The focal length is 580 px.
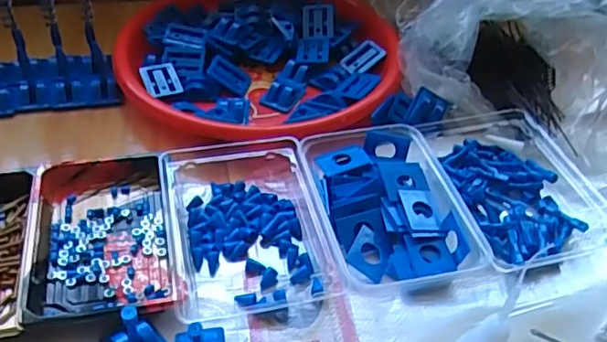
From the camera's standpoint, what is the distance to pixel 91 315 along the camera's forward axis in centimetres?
41.8

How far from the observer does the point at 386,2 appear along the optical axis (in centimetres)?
68.6

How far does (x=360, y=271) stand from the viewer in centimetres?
44.8

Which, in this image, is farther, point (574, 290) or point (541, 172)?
point (541, 172)

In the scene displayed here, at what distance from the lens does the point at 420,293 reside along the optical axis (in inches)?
17.72

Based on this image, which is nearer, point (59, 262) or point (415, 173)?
point (59, 262)

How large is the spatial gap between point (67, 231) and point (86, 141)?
0.12m

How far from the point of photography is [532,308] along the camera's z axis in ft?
1.40

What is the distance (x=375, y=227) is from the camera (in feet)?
1.56

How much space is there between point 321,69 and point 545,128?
9.41 inches

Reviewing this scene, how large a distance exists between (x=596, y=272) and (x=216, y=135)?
1.129ft

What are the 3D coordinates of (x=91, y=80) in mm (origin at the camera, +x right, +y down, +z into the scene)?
(-220, -94, 605)

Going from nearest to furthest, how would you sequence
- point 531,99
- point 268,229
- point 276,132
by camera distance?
point 268,229 < point 276,132 < point 531,99

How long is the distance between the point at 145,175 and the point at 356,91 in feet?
0.75

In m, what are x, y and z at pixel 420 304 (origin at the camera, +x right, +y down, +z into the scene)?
(0.088, 0.101, 0.440)

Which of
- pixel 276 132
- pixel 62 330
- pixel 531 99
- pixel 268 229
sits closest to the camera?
pixel 62 330

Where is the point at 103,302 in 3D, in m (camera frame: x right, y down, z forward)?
(-0.146, 0.096, 0.425)

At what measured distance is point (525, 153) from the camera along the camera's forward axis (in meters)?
0.55

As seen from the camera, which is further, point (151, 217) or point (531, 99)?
point (531, 99)

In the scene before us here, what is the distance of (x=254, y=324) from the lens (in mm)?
420

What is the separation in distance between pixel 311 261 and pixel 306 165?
8.8 centimetres

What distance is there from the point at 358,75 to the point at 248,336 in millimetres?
323

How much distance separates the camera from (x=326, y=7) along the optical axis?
2.235 ft
